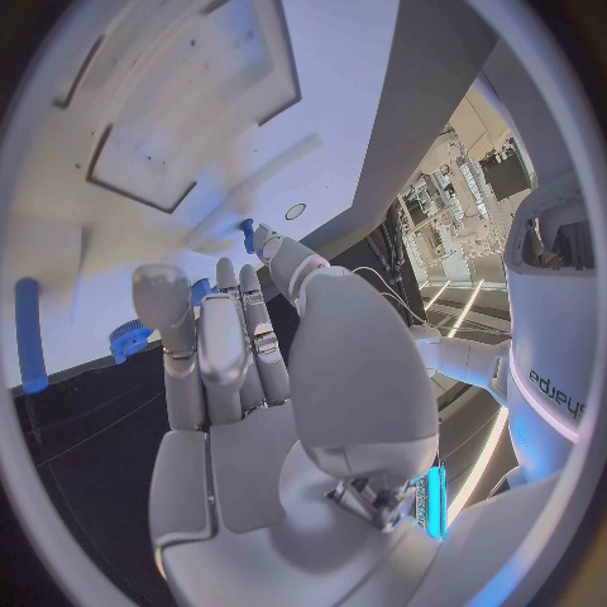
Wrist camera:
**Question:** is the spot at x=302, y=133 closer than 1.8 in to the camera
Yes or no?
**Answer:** No

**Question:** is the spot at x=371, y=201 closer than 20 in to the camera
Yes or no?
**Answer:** Yes

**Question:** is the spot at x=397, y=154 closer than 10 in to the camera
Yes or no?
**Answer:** Yes

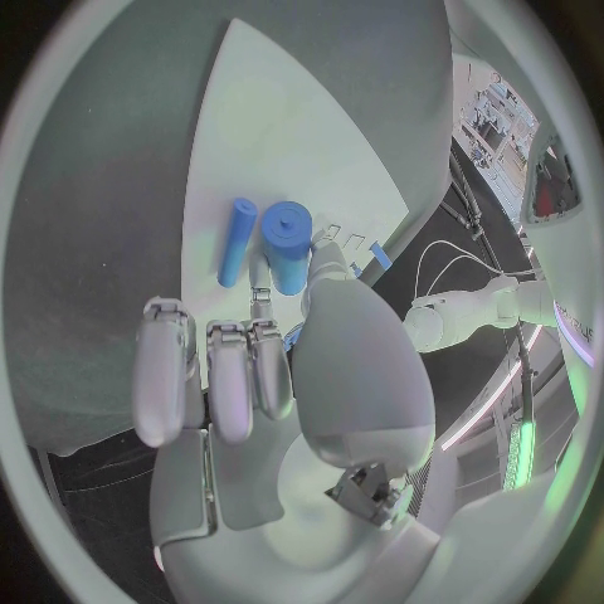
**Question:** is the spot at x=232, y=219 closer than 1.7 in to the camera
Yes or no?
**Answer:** No

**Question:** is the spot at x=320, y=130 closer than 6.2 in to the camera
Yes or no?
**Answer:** Yes

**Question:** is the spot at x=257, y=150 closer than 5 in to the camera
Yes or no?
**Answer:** Yes

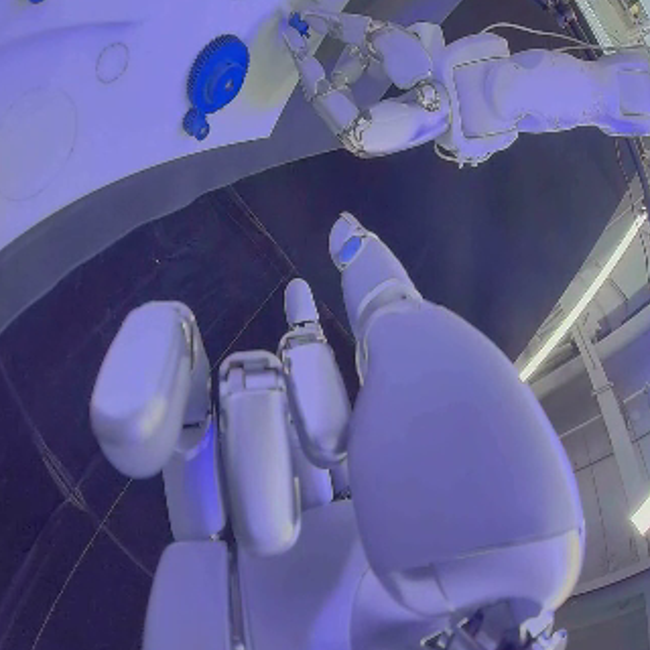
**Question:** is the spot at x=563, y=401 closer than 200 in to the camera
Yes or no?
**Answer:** Yes

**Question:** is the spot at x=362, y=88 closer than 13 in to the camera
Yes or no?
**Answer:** No

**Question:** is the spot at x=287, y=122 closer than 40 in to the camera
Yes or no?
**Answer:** Yes

